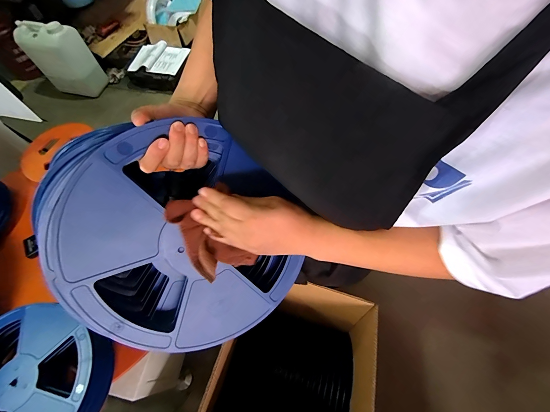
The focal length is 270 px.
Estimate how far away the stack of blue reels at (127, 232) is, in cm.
40.4
